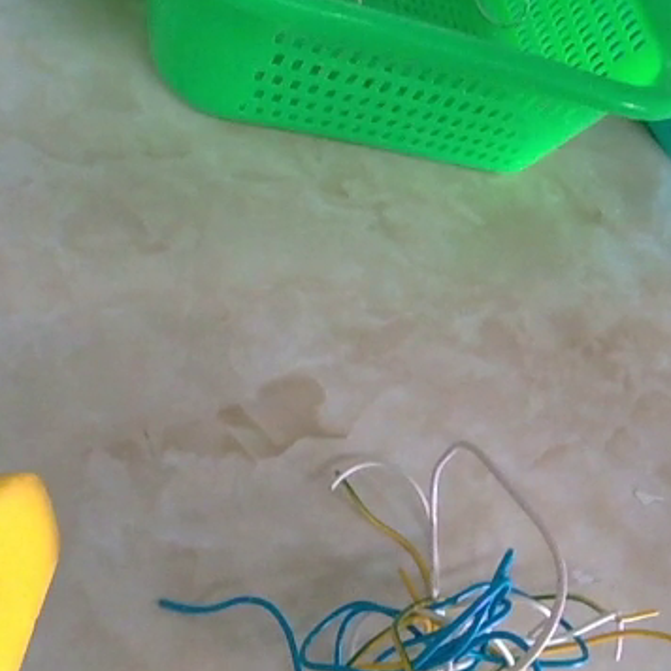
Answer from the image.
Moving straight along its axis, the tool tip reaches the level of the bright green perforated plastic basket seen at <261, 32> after 19.4 cm.
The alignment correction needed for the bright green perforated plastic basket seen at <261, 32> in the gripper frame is 5.7 cm left and 2.5 cm up.
